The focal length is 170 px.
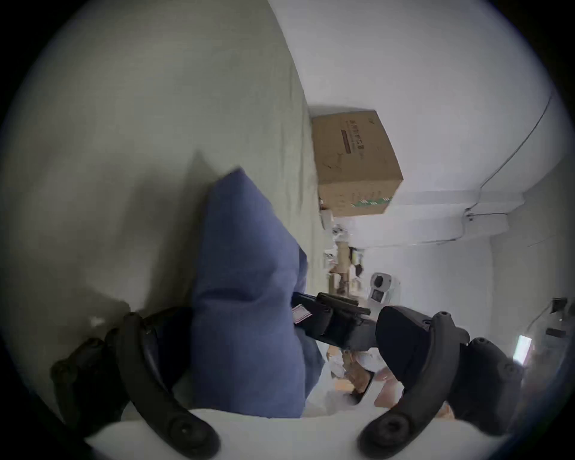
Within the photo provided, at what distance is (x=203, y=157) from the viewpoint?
9.7 centimetres

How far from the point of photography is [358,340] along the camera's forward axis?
140 mm

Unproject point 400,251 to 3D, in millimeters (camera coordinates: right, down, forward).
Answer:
(2361, 436, 3043)

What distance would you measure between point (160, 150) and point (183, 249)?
0.054 m

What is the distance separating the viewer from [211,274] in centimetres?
7.7

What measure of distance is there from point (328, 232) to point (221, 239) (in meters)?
1.090

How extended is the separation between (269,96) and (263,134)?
9.9 cm

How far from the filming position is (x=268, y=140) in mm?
212

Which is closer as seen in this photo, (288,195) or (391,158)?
(288,195)

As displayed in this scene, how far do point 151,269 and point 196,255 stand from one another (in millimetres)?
28

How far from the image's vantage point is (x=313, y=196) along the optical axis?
0.640m

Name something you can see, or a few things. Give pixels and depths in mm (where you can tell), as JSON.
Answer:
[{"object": "shirt", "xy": [249, 279]}, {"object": "cardboard box", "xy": [355, 162], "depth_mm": 879}]

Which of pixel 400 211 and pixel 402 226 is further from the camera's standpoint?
pixel 402 226

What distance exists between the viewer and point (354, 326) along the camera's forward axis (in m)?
0.143

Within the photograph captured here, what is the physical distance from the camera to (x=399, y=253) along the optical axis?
304.7cm

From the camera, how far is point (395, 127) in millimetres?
1028

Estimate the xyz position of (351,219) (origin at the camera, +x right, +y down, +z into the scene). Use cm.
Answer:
(56.8, -10.3, 145.9)

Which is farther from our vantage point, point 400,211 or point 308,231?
point 400,211
